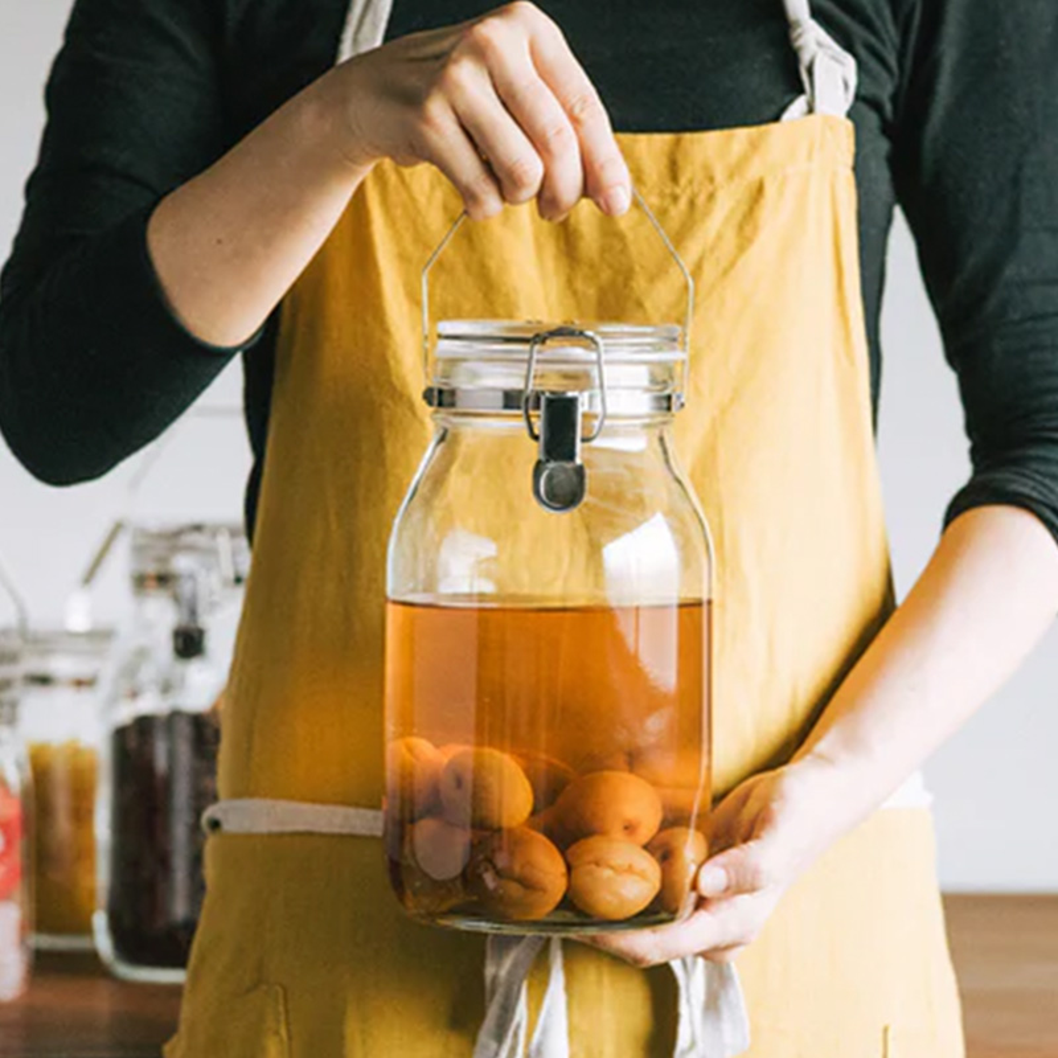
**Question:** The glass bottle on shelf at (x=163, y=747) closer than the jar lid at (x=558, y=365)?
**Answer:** no

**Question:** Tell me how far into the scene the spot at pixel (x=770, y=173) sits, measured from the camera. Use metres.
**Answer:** 1.238 m

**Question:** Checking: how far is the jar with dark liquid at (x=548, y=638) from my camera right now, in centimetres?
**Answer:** 105.8 cm

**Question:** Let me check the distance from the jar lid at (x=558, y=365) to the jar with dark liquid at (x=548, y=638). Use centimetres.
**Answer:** 9.4 cm

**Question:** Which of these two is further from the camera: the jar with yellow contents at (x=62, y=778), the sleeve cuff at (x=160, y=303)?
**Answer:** the jar with yellow contents

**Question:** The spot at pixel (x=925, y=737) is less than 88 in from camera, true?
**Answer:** yes

